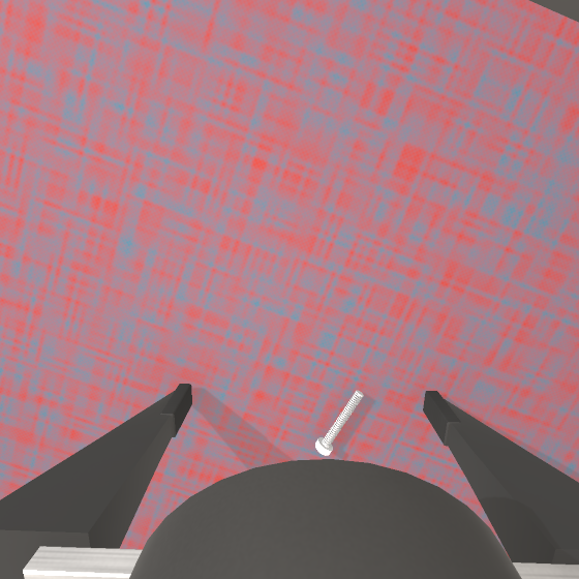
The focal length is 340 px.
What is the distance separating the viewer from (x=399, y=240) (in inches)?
5.29

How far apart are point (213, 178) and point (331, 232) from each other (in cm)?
5.1

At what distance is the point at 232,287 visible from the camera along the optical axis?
0.140 meters

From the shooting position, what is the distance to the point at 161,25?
0.121 meters

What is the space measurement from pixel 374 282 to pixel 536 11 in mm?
109

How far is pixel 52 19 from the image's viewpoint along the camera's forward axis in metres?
0.121

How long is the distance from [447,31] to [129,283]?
15.3cm

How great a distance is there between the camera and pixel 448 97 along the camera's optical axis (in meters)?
0.123

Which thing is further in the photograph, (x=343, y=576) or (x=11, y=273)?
(x=11, y=273)

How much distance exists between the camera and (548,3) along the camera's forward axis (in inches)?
4.69

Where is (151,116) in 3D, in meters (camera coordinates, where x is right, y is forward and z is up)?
(-0.052, 0.127, 0.066)

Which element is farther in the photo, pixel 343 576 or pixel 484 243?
pixel 484 243

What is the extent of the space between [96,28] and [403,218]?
0.437ft

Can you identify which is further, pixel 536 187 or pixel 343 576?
pixel 536 187

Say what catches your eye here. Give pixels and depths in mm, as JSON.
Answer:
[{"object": "bolt", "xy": [338, 425], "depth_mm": 146}]

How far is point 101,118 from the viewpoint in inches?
5.02

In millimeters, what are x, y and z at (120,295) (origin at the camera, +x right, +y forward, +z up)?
(-71, 142, -2)

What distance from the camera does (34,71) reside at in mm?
125
